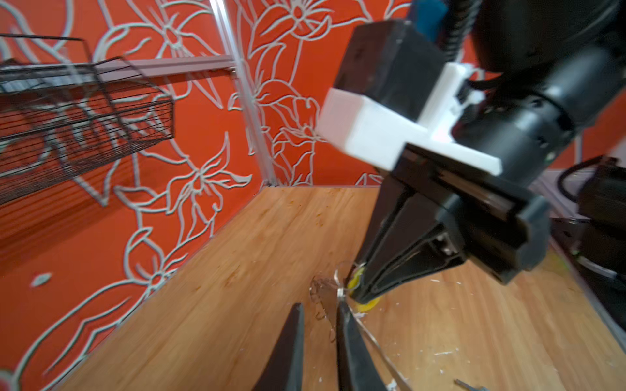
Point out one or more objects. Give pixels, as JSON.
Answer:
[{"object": "yellow plastic tag", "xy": [368, 305]}]

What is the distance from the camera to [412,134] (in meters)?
0.087

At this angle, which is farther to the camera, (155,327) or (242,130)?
(242,130)

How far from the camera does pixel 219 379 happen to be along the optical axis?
0.297m

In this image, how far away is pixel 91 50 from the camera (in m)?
0.388

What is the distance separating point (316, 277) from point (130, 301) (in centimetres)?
38.9

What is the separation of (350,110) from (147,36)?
0.614 meters

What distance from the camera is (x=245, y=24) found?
0.641 meters

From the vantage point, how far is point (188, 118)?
56.5 centimetres

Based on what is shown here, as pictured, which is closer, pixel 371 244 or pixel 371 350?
pixel 371 244

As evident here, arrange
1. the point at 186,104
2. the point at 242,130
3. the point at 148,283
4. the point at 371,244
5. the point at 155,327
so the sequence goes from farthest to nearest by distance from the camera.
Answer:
the point at 242,130 > the point at 186,104 > the point at 148,283 > the point at 155,327 > the point at 371,244

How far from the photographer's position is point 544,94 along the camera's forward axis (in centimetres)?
12.3

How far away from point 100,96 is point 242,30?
0.417 meters

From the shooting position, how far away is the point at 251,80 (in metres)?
0.716

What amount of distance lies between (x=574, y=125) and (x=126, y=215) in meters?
0.630

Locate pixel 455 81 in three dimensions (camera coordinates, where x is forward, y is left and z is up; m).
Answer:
(0.085, -0.053, 0.039)

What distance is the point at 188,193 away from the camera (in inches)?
22.29

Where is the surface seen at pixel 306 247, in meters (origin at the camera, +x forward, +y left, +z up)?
(0.484, 0.025, -0.123)
